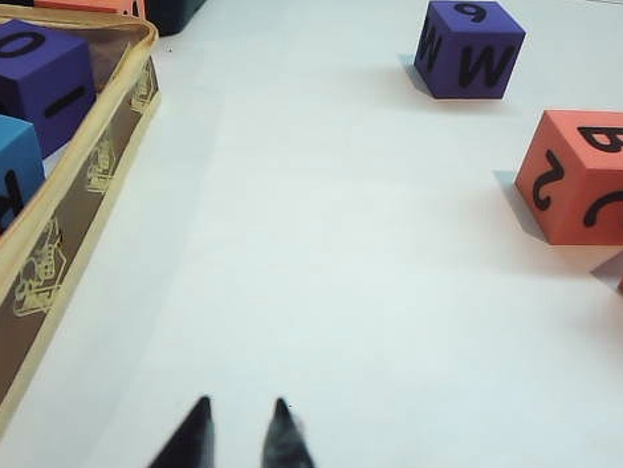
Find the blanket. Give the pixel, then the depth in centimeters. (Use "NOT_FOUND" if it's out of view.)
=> NOT_FOUND
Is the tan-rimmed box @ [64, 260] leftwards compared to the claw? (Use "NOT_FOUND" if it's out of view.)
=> yes
